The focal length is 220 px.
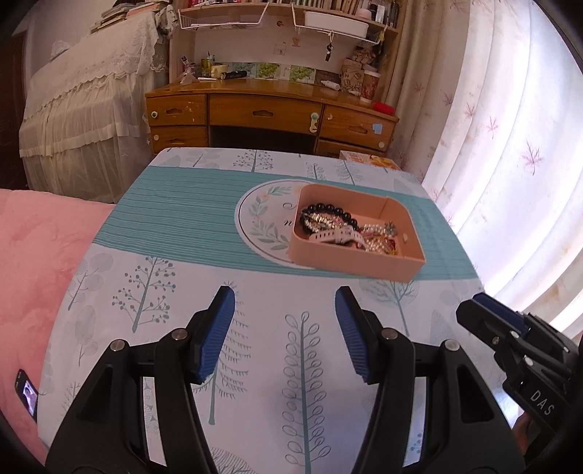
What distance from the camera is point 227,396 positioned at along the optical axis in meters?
0.160

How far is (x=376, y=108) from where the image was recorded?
0.829 metres

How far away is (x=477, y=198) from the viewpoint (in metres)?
0.419

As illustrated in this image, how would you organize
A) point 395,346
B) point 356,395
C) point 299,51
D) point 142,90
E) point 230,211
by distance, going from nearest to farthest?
1. point 395,346
2. point 356,395
3. point 230,211
4. point 142,90
5. point 299,51

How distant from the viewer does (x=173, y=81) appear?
931 mm

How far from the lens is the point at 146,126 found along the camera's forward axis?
3.020 feet

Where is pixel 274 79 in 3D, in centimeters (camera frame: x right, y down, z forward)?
(-7.1, -92.5, 116.3)

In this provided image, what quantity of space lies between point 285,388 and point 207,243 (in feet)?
0.674

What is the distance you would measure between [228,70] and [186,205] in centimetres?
122.4

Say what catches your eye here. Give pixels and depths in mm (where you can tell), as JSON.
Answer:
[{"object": "pink open box", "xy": [395, 272], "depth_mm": 264}, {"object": "wooden desk", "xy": [270, 109], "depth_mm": 847}, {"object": "white strap", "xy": [335, 235], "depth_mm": 252}, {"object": "table", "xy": [182, 204], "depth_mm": 339}, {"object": "black bead bracelet", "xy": [324, 209]}, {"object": "pink blanket", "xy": [33, 263]}]

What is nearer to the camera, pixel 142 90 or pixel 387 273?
pixel 387 273

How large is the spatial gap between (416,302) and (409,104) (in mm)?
937

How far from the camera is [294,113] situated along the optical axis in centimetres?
85.1

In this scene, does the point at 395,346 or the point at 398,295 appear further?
the point at 398,295

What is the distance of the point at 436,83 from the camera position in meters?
0.578

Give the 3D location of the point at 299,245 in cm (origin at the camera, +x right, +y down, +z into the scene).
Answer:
(1.5, 1.9, 25.9)

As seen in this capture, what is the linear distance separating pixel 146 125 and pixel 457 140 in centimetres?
135.7

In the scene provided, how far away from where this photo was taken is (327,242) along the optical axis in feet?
0.833
